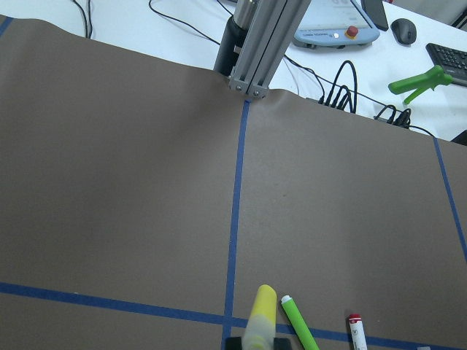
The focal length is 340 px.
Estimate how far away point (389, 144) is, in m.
0.640
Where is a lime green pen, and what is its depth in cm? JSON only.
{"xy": [289, 306], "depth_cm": 41.8}
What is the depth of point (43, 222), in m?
0.398
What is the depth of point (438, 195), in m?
0.609
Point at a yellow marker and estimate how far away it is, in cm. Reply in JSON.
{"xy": [260, 332], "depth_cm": 16.4}
